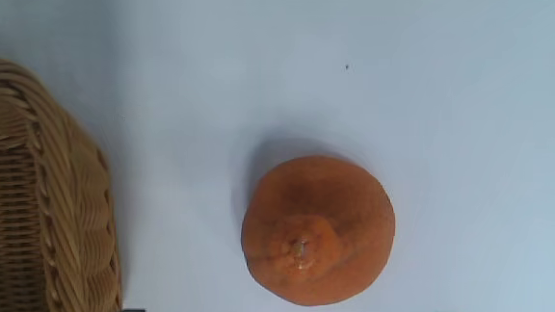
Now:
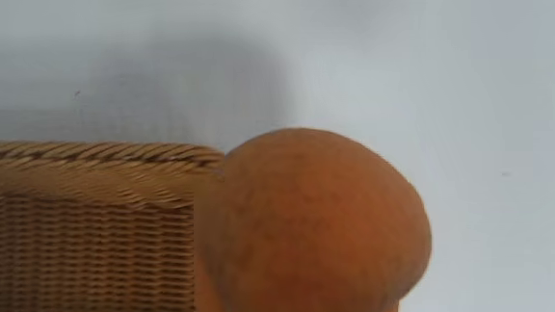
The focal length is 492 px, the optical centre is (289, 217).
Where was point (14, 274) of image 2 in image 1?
out of view
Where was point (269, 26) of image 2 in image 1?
out of view
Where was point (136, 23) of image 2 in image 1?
out of view
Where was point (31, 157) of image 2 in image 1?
out of view
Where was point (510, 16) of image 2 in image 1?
out of view
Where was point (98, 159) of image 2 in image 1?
out of view
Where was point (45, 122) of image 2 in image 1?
out of view
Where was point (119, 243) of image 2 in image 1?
out of view
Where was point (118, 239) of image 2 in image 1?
out of view
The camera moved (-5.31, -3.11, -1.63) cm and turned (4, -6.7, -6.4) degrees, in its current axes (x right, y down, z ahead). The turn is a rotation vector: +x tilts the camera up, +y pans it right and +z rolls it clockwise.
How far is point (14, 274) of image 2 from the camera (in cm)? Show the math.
Match in image 1: out of view, so can't triangulate
Estimated depth: about 38.5 cm
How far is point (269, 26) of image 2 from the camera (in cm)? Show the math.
Match in image 1: out of view, so can't triangulate
Estimated depth: about 34.4 cm
